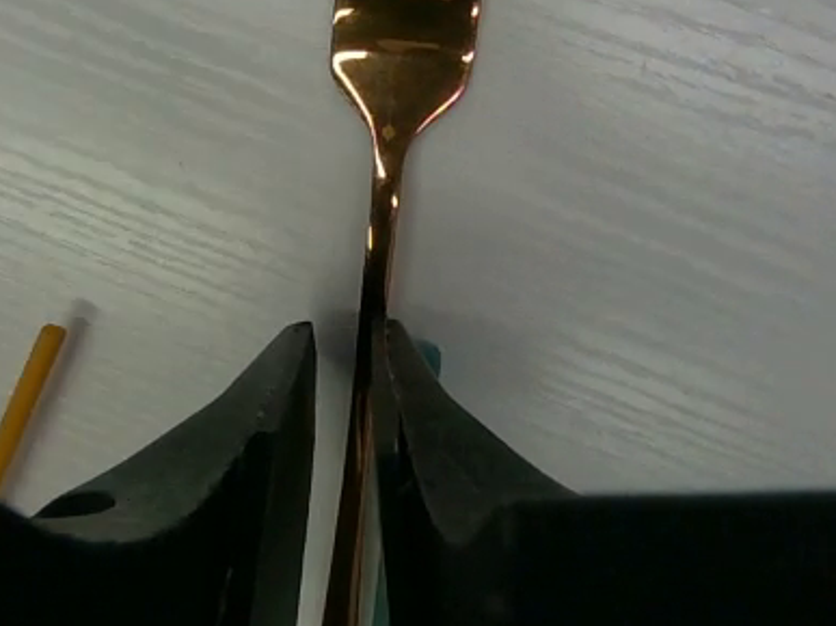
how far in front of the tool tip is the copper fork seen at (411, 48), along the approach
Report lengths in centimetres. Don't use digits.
Three centimetres
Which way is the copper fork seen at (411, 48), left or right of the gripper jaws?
Right
